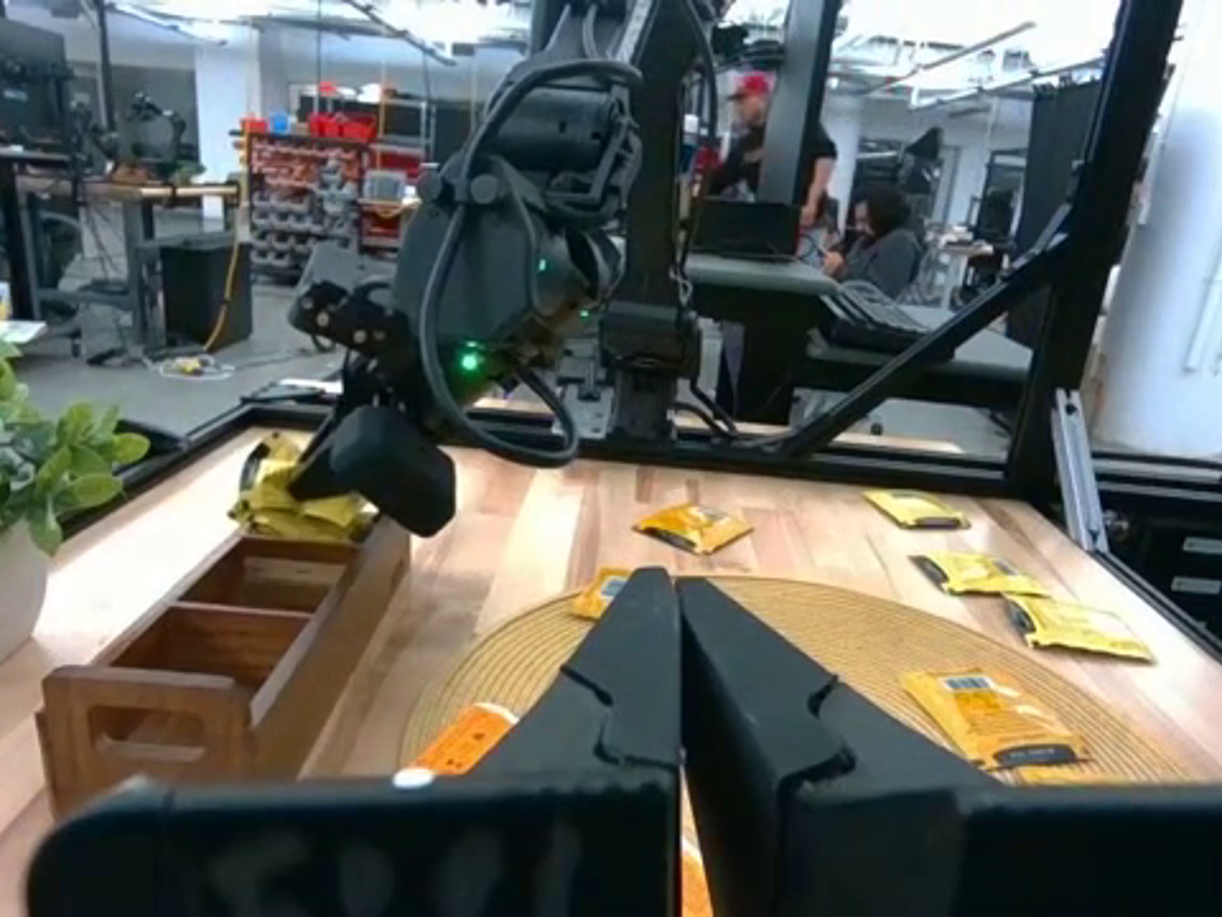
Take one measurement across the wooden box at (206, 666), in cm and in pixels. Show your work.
Real span ~ 15.5 cm
Endpoints: (44, 693), (368, 640)
Span in the image = sqrt((368 - 44)**2 + (693 - 640)**2) = 328 px
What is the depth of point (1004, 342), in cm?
87.2
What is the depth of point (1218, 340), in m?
3.06
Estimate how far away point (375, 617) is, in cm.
47.3
